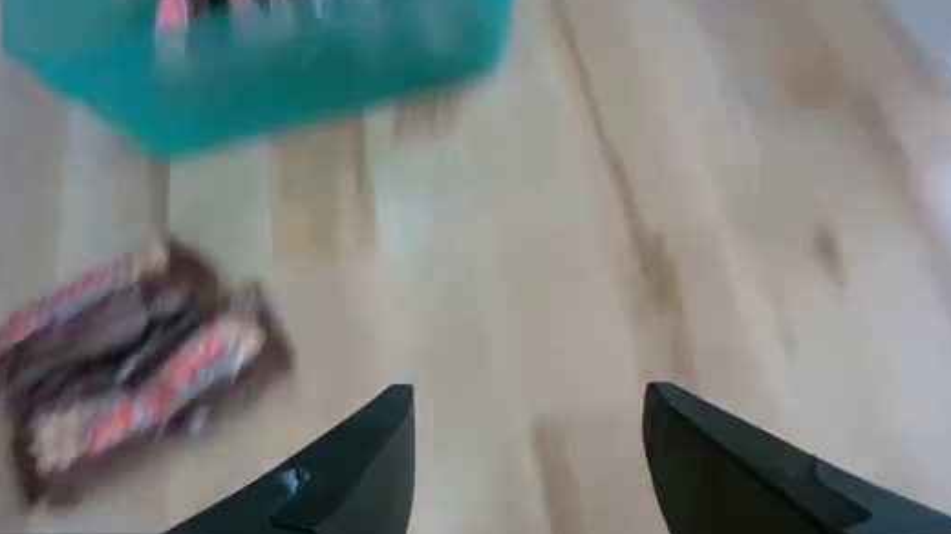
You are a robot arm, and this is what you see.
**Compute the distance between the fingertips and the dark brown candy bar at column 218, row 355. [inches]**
6 inches.

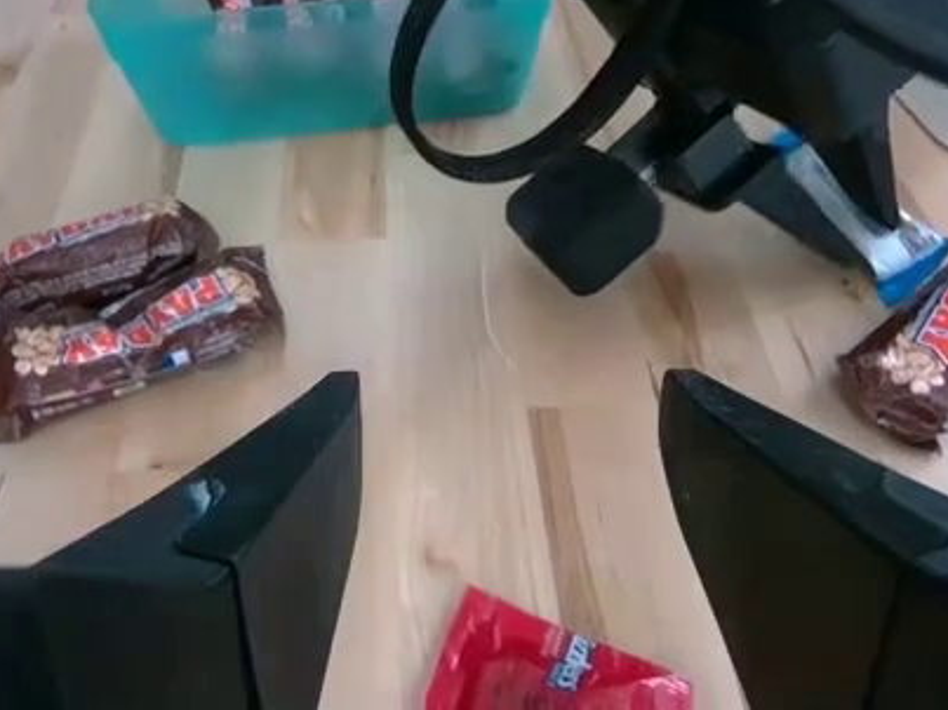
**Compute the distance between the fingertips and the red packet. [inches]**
5 inches.

